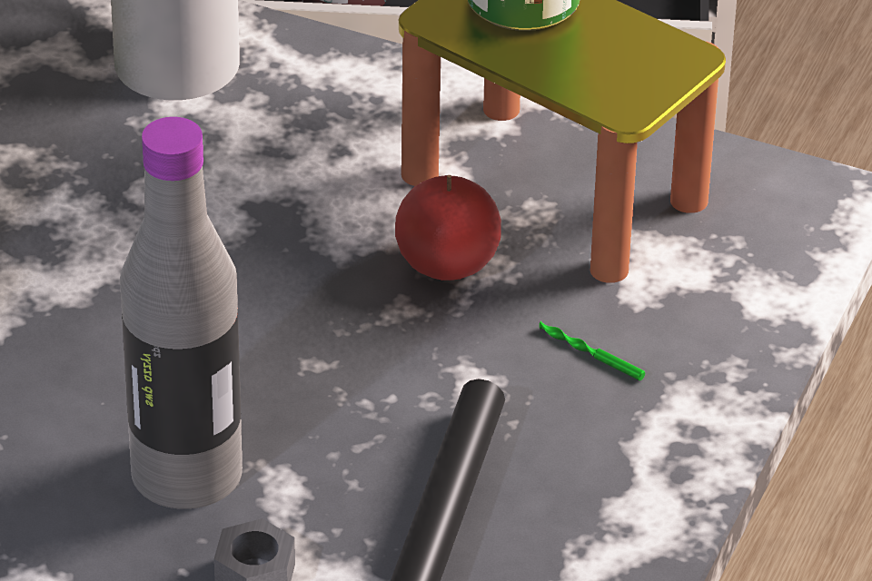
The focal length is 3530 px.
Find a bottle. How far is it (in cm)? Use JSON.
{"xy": [180, 332], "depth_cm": 180.2}
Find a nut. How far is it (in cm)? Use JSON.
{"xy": [252, 546], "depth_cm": 185.2}
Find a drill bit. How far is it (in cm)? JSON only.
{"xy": [596, 353], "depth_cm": 197.5}
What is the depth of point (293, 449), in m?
1.921
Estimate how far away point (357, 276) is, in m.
2.030
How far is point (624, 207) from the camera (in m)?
1.994
